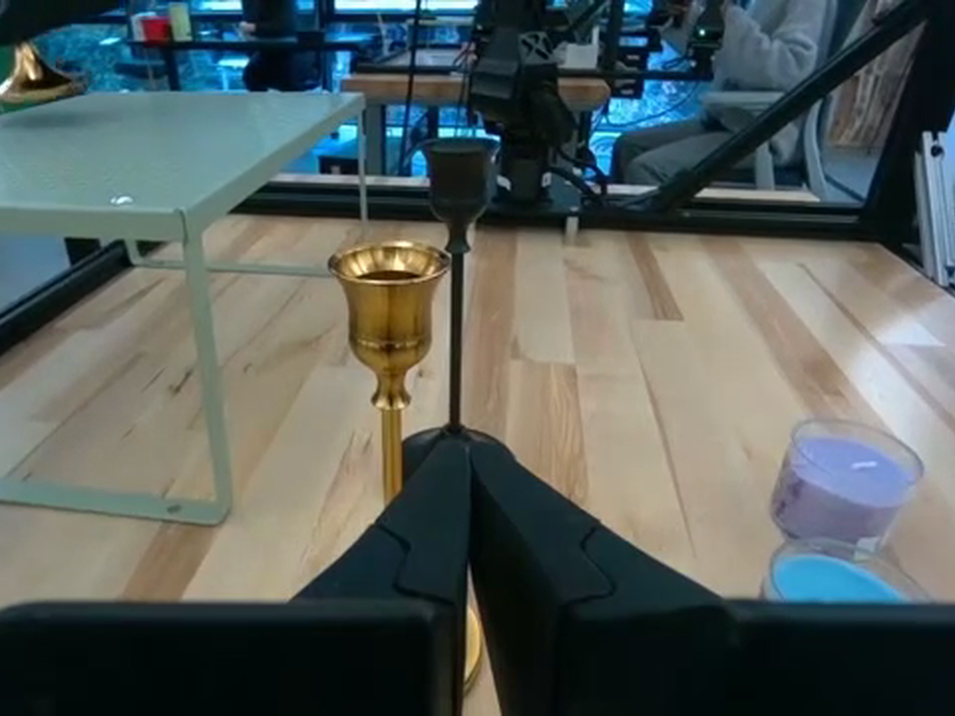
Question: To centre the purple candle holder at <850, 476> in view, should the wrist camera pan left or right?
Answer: right

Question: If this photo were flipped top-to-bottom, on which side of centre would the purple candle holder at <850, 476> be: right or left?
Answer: right

